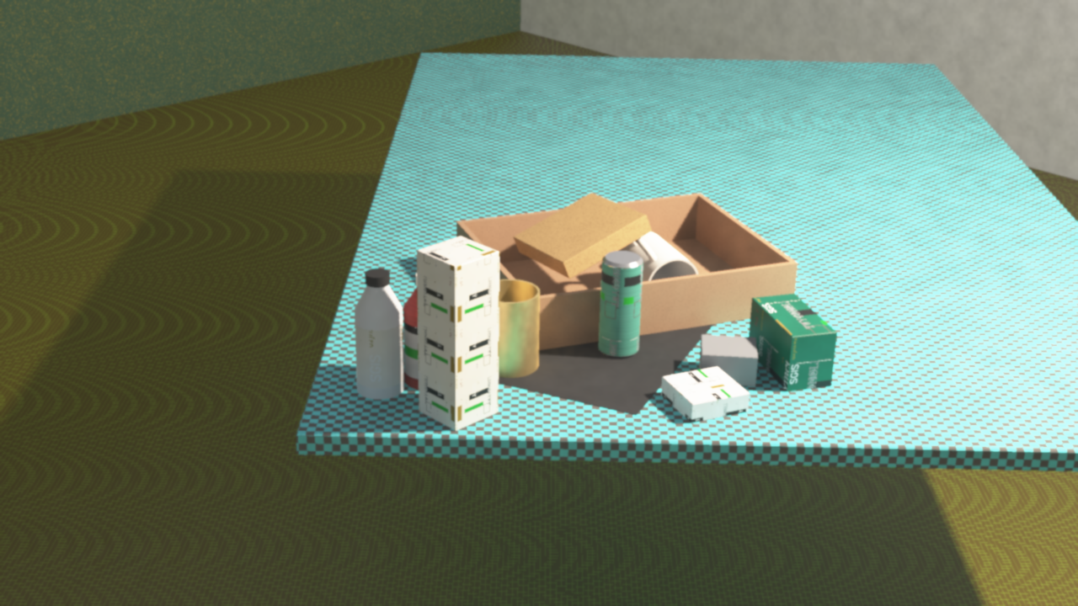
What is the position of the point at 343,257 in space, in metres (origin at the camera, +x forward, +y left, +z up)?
(3.970, 0.527, 0.121)

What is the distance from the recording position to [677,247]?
7.503 feet

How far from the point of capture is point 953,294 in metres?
2.150

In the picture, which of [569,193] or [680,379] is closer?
[680,379]

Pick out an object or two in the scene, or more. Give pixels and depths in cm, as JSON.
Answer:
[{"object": "box", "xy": [458, 332], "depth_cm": 169.8}]

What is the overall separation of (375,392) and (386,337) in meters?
0.076

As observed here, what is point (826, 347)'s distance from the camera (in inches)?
72.66

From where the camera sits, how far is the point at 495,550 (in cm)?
270.4

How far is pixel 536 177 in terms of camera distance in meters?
2.585

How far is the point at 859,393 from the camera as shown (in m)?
1.857

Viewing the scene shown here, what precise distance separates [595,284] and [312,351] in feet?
4.739

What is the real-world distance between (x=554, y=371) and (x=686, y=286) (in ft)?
0.768

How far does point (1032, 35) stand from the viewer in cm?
465.9

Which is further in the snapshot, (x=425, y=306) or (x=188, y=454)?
(x=188, y=454)

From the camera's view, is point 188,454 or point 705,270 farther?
point 188,454

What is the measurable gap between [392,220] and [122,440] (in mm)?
1006

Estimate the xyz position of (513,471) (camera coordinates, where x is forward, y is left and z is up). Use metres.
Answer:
(2.963, 0.052, -0.339)

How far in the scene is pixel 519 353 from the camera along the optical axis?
6.111 ft
